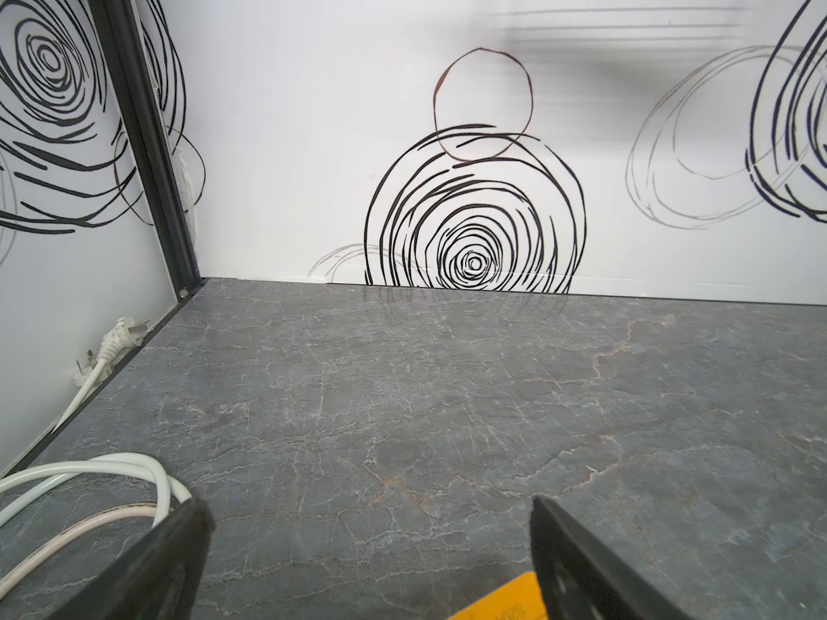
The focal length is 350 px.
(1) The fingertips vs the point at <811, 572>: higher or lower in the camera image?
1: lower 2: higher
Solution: 2
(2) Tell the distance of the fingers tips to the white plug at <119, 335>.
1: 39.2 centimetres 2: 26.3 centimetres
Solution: 1
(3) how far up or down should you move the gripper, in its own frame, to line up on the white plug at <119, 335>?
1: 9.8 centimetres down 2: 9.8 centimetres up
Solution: 1
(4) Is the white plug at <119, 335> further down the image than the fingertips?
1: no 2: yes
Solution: 1
